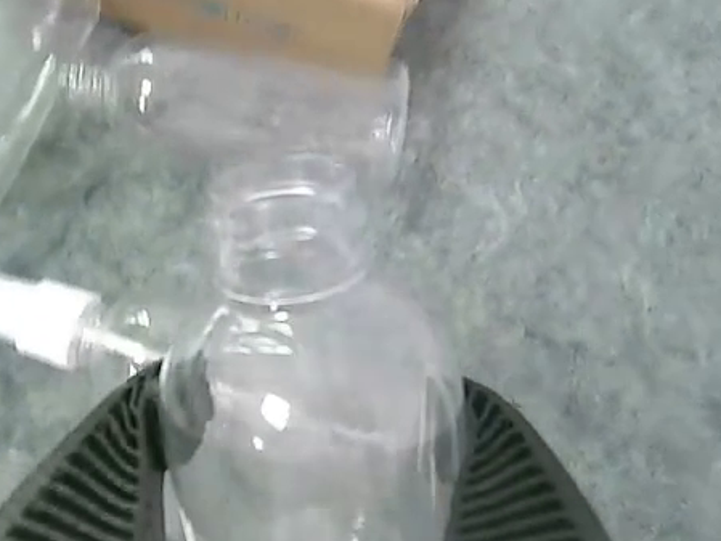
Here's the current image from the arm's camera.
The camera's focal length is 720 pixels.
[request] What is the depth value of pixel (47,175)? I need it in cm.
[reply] 25.3 cm
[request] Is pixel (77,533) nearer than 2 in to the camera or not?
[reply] No
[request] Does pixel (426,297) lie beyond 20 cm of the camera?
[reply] Yes
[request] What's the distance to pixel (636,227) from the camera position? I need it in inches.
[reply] 10.8 in
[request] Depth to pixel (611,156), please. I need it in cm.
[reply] 28.4 cm
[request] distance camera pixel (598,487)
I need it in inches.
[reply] 9.6 in
